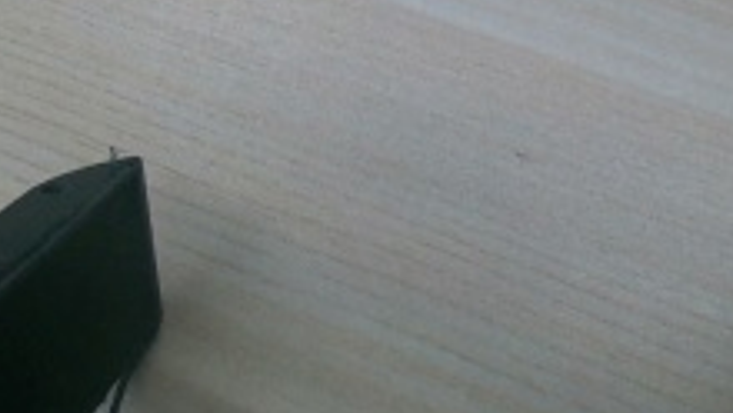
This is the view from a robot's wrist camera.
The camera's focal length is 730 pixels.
**Camera distance of the spot at pixel (558, 358), in inches?**
It's 4 inches away.

**What's the camera depth reading for the spot at pixel (174, 94), in inches?**
Its depth is about 5 inches.

**Checking: how far is the spot at pixel (38, 84) from my camera right now, in inches?**
Roughly 5 inches.

**Please estimate how far the spot at pixel (38, 84) lies from the spot at pixel (558, 358). Use inches.**
My estimate is 4 inches.

**Estimate, in the real 3D scene, the distance from the spot at pixel (81, 368) to the spot at pixel (224, 388). Use inches.**
Estimated: 1 inch.

**In this picture, how far from the camera is the spot at pixel (94, 151), in inches?**
Around 4 inches.

**As seen in the photo, which lies farther from the camera: the spot at pixel (81, 368) or the spot at pixel (11, 151)?**
The spot at pixel (11, 151), I'd say.

